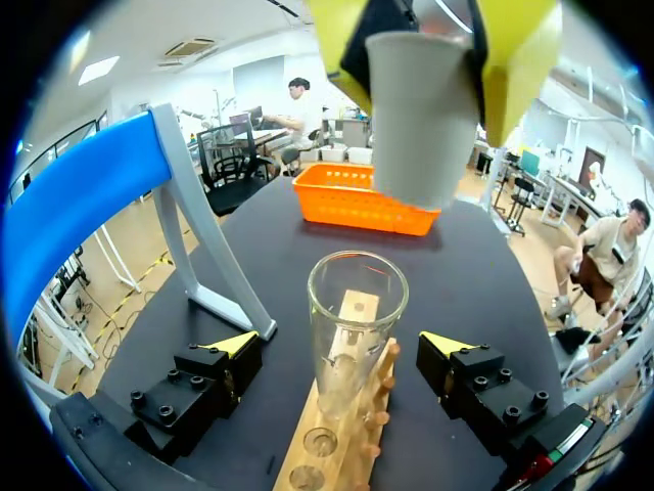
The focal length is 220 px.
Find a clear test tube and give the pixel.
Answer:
(355, 331)

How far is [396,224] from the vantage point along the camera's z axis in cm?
40.9

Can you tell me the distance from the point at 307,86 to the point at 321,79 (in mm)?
2901

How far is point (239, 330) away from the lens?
24.8 cm

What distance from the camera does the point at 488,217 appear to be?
519 mm

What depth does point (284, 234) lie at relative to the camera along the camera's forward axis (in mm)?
413

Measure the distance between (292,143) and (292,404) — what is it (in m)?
2.555

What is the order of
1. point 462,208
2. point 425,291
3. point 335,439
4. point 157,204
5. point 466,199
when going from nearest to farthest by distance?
point 335,439 < point 157,204 < point 425,291 < point 462,208 < point 466,199

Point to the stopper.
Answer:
(421, 114)

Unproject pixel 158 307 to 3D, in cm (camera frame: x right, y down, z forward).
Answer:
(-29.1, 8.6, 25.9)

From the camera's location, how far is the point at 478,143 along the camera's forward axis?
348.0 cm

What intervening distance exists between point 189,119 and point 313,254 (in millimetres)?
2719

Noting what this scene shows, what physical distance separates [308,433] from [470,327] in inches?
9.72

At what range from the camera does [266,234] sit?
1.350 ft

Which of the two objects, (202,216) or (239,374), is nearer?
(239,374)

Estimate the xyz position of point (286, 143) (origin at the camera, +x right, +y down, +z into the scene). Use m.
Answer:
(-0.602, -1.333, 2.311)

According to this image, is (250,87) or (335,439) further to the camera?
(250,87)

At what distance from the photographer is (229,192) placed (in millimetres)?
1357

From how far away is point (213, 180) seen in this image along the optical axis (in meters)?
1.345
